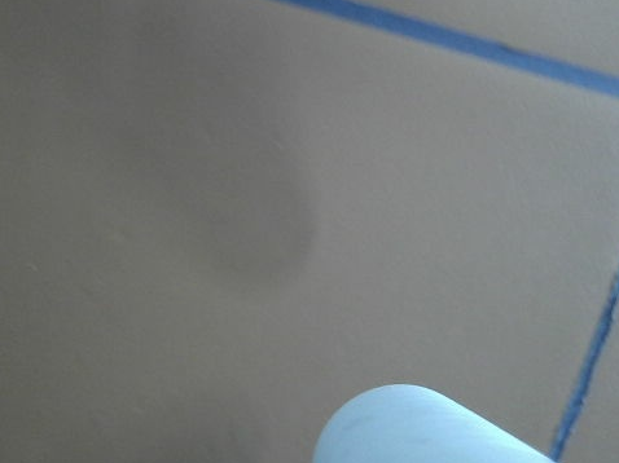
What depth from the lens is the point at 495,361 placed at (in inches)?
13.46

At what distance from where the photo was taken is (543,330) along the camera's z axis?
34.2 cm

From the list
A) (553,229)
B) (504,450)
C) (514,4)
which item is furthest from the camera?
(553,229)

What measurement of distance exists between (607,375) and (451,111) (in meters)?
0.178

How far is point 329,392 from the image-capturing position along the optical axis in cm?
33.3

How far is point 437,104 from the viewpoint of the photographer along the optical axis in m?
0.316

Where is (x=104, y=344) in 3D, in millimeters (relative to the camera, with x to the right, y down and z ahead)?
(-109, 60, 314)

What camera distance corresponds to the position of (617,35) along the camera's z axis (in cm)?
32.2

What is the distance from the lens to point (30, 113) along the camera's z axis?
0.293 meters

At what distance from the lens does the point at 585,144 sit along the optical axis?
0.329 meters

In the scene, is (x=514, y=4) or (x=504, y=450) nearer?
(x=504, y=450)

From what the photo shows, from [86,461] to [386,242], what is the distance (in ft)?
0.666

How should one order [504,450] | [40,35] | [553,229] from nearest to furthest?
1. [504,450]
2. [40,35]
3. [553,229]

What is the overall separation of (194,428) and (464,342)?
0.514ft

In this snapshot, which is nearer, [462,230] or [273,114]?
[273,114]

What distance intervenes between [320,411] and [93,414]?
124 millimetres

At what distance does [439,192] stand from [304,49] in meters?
0.102

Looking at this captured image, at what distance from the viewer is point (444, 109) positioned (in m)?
0.317

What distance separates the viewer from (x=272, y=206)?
12.36 inches

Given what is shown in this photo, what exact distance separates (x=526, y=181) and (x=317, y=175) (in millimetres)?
112

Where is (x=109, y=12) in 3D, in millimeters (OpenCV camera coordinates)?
(-97, -107, 291)

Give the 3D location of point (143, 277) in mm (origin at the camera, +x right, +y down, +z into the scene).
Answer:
(-87, 24, 311)

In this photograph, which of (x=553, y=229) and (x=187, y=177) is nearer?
(x=187, y=177)
